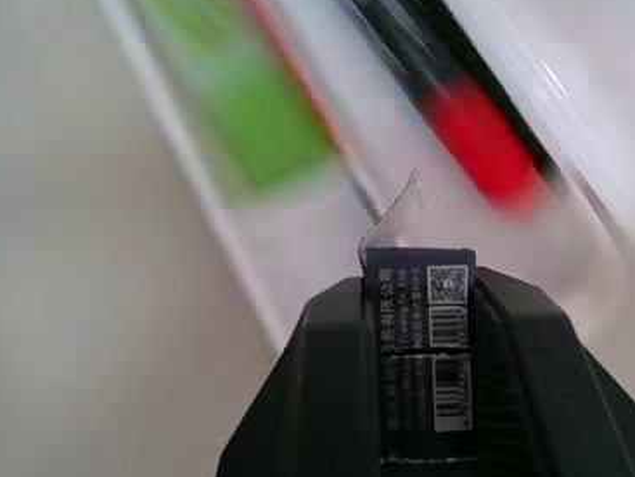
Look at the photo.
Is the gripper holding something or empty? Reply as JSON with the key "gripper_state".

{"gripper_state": "holding something"}

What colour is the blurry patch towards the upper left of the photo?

Bright green

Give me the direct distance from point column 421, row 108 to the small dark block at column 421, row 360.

About 124 mm

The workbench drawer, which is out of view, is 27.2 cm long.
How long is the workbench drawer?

27.2 cm

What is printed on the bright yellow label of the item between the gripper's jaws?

The label isn't yellow; it is dark, with pale printing on it.

